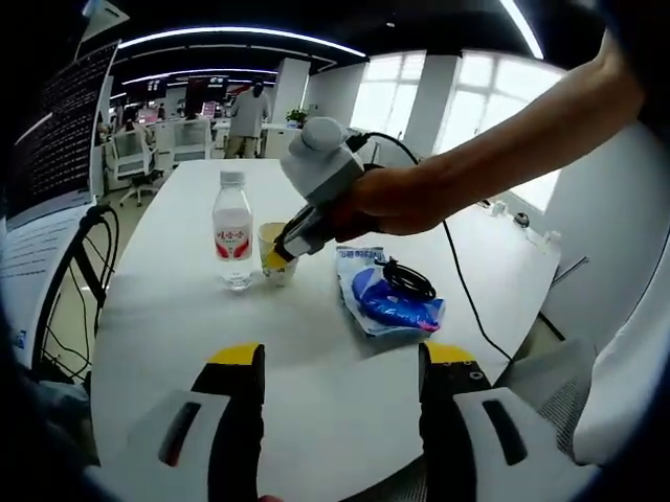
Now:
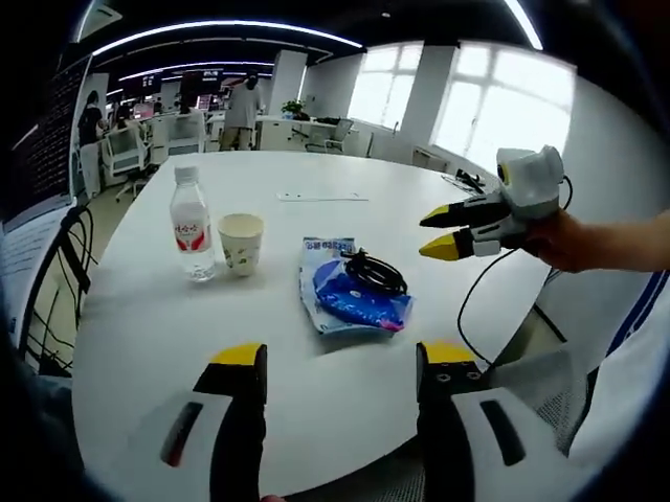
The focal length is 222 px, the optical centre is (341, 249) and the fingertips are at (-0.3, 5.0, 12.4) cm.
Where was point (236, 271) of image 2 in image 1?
[273, 280]
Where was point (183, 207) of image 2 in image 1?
[226, 213]
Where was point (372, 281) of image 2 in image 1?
[406, 287]
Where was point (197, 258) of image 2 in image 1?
[237, 266]
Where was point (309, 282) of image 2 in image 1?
[349, 289]
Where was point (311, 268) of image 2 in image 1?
[348, 275]
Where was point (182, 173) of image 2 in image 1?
[228, 177]
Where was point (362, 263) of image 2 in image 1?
[393, 270]
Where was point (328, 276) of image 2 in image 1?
[368, 283]
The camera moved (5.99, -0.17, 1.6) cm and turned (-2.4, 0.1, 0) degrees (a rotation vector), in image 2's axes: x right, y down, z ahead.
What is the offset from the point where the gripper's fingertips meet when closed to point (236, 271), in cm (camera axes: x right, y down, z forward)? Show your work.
Match in image 1: (273, 280)
Lens distortion: too large to triangulate
Depth by eye ≈ 31.4 cm
Right of the camera ≈ -16.3 cm
Down from the camera ≈ 3.4 cm
From the fingertips = (right, down, depth) - fingertips = (-16.3, 3.4, 31.4) - (-0.3, 5.0, 12.4) = (-16.0, -1.6, 19.0) cm
Between the fingers? no
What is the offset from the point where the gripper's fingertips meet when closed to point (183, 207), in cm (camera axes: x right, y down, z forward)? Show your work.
Match in image 1: (226, 213)
Lens distortion: too large to triangulate
Depth by eye ≈ 22.1 cm
Right of the camera ≈ -19.7 cm
Down from the camera ≈ -5.2 cm
From the fingertips = (right, down, depth) - fingertips = (-19.7, -5.2, 22.1) - (-0.3, 5.0, 12.4) = (-19.4, -10.2, 9.7) cm
Between the fingers? no
